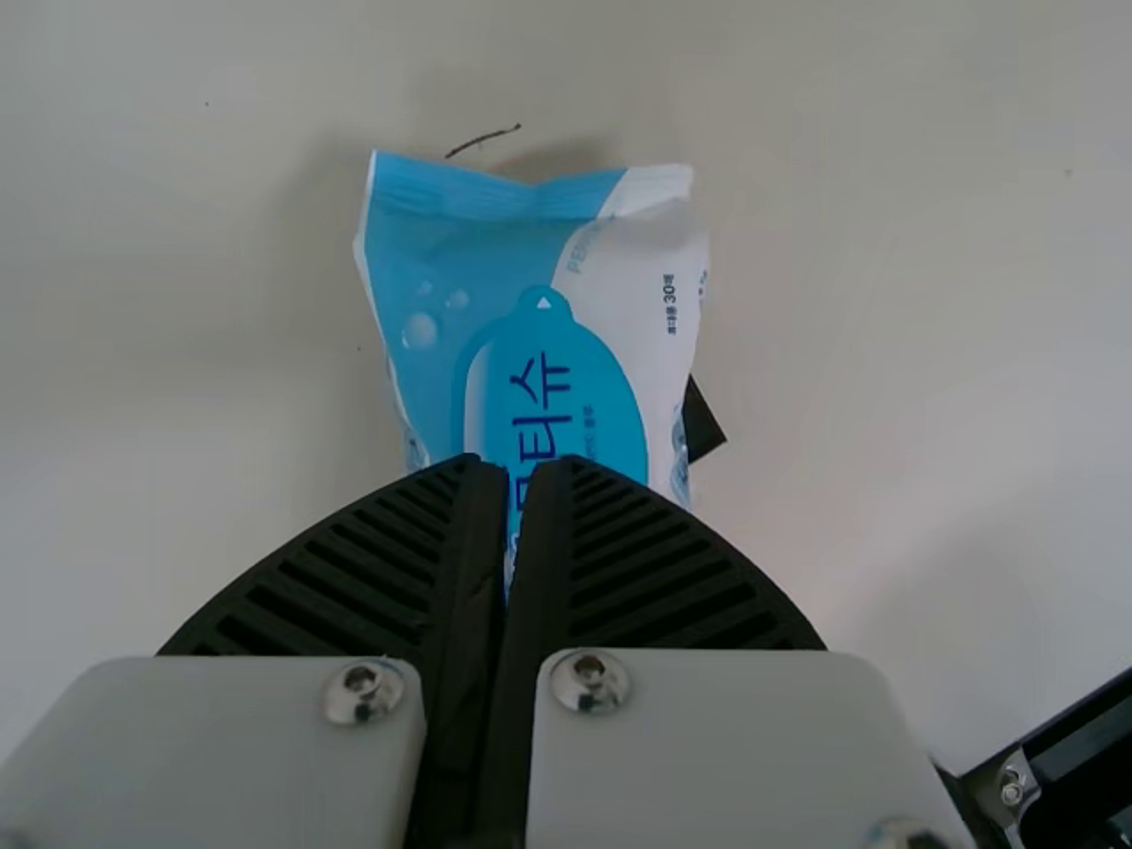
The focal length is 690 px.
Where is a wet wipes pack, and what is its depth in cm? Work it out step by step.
Position in the image: (536, 308)
Opposite edges: (388, 364), (686, 378)
Apparent size = √((686 − 388)² + (378 − 364)²) = 298 px
Actual size ≈ 6.9 cm
Depth = focal length × actual size / apparent size = 690 × 6.9 / 298 = 16.0 cm
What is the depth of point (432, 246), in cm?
15.6
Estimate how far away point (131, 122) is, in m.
0.178
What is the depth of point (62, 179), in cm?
17.9
